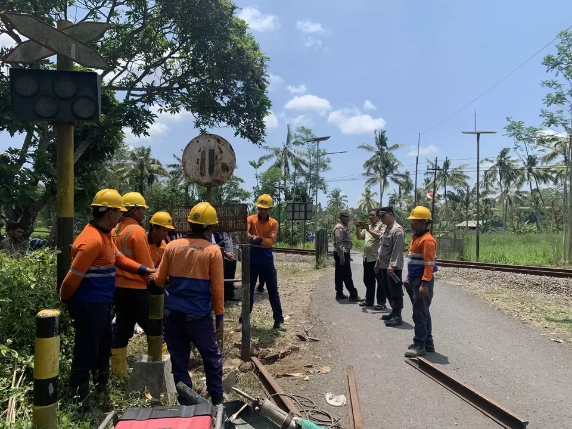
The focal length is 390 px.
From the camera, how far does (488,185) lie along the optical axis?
5341 centimetres

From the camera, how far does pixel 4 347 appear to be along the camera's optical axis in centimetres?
319

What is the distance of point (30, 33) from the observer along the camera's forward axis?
135 inches

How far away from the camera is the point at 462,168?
5184cm

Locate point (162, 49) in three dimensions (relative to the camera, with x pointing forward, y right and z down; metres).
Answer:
(12.52, -3.97, -5.31)

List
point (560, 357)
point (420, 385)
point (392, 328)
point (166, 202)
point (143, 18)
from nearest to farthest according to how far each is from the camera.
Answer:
point (420, 385) → point (560, 357) → point (392, 328) → point (143, 18) → point (166, 202)

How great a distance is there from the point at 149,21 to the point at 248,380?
1113 centimetres

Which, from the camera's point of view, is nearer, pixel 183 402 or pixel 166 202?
pixel 183 402

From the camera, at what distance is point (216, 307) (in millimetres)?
3557

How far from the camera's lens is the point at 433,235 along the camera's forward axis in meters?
22.7

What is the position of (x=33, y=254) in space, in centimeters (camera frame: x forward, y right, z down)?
(411, -267, 42)

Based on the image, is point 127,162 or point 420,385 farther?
point 127,162

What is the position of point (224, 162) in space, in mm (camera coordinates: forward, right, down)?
(4805, -761, -636)

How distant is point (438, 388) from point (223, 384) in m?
2.33

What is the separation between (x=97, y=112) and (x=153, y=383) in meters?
2.64

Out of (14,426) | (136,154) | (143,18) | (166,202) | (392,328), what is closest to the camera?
(14,426)

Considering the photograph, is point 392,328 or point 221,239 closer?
point 392,328

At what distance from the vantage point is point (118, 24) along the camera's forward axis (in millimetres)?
11531

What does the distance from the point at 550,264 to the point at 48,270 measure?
63.2 ft

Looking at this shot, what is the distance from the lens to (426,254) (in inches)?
205

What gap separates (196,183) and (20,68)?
2.18m

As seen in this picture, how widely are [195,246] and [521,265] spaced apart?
54.8 feet

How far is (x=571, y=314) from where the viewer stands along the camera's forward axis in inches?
300
